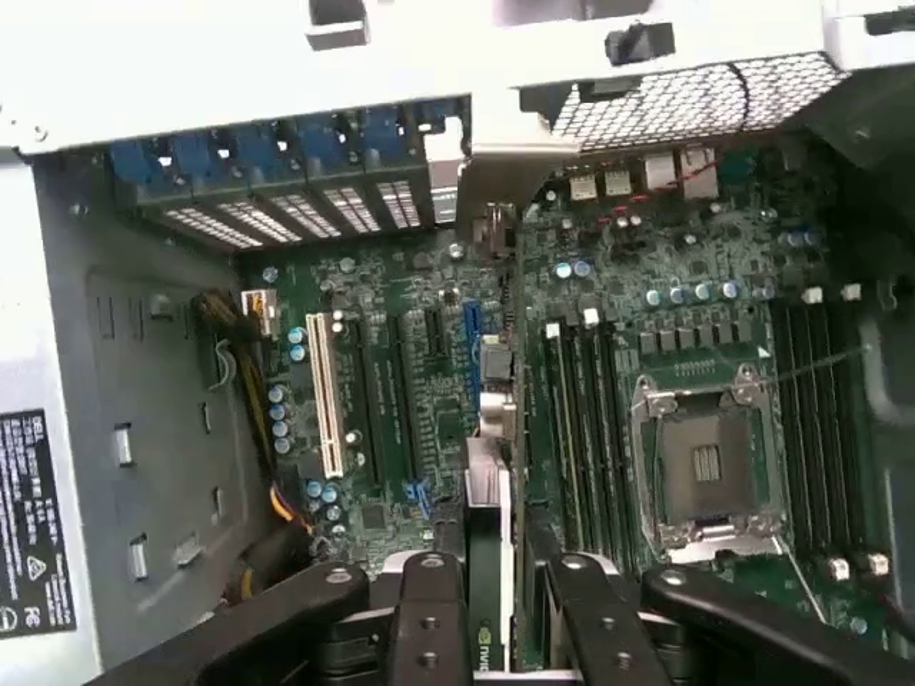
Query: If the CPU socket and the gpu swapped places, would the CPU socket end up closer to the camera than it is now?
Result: yes
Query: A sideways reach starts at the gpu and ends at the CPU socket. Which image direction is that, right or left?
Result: right
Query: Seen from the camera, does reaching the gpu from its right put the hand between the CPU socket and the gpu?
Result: yes
